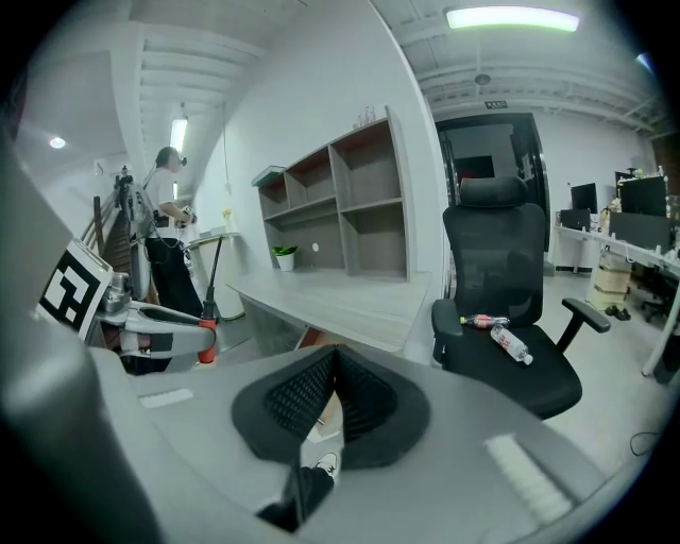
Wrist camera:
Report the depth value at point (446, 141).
~234.9 centimetres
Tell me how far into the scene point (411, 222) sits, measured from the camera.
~51.6 centimetres
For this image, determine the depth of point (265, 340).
~100.4 centimetres
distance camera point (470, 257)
~62.7 centimetres
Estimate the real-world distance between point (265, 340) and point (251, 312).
~23.7 centimetres
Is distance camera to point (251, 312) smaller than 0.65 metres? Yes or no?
No
